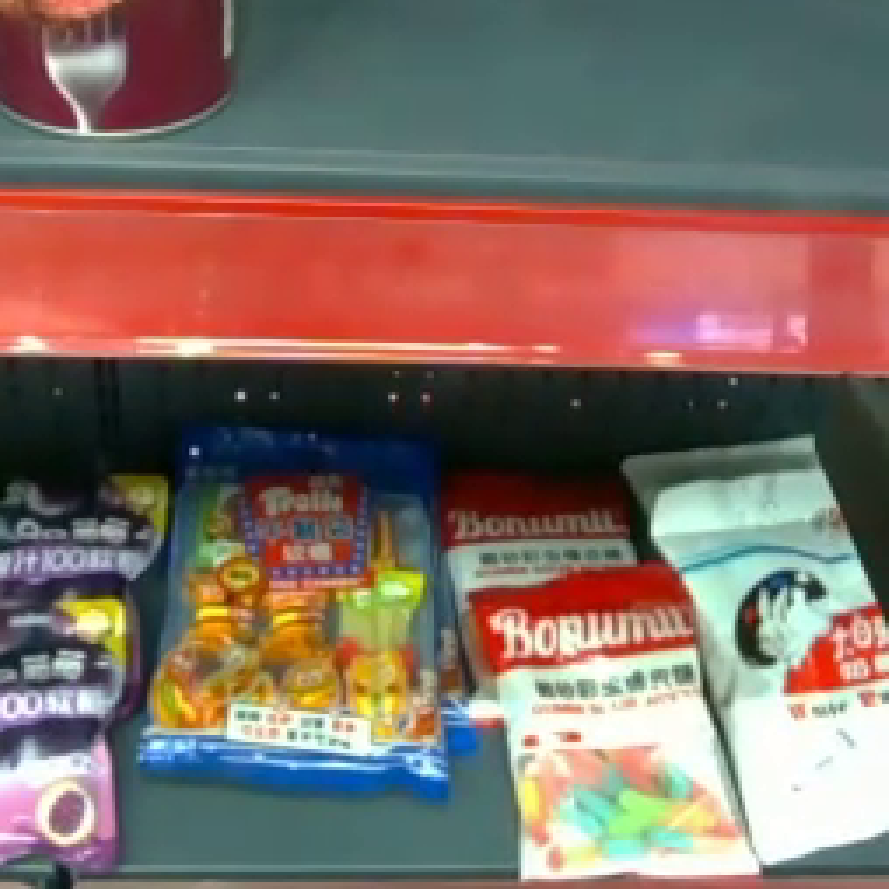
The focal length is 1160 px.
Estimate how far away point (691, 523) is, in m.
0.664
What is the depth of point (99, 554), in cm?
67.7
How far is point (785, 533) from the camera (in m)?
0.668
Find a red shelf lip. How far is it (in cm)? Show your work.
Pixel: (64, 271)
Endpoints: (664, 364), (668, 206)
Span in pixels = √((668 - 664)² + (364 - 206)²) = 158 px
Actual span ≈ 3.8 cm
Distance from the camera = focal length · actual span / span in pixels = 1160 · 3.8 / 158 = 27.9 cm
